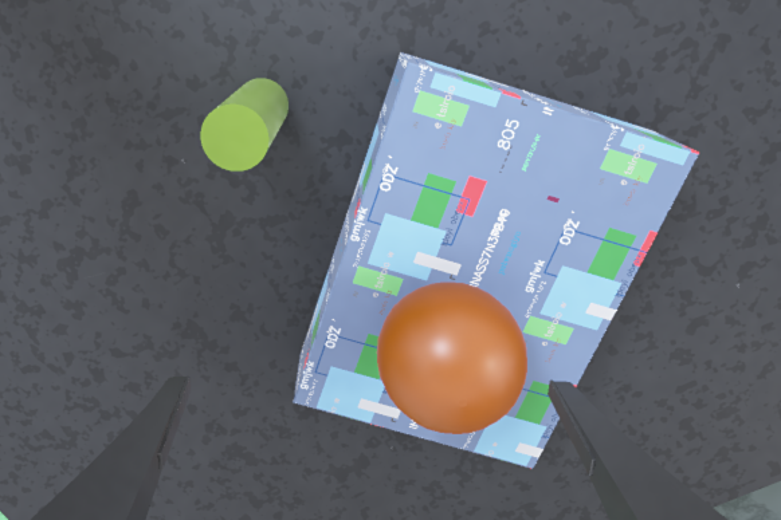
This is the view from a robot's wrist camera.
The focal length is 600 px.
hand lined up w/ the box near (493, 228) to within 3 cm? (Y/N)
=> N
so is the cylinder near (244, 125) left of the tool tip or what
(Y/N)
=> Y
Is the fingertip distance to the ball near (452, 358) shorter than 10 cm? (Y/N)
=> Y
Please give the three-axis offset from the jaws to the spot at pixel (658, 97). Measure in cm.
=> right 15.7; up 4.9; forward 17.2
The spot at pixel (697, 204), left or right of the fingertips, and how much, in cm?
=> right 18.8
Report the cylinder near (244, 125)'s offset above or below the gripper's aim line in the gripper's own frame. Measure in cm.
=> up 5.0
